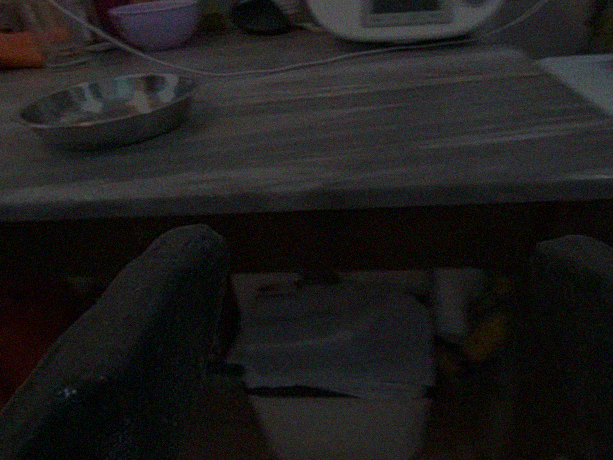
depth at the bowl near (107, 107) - 0.484 metres
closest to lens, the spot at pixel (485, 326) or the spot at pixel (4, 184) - the spot at pixel (4, 184)
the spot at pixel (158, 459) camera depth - 0.071 metres
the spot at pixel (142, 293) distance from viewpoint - 0.071 metres
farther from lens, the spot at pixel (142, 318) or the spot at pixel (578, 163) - the spot at pixel (578, 163)
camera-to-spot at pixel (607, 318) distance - 0.073 metres
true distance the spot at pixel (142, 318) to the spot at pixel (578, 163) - 0.318 metres
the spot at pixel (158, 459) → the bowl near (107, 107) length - 0.475 metres
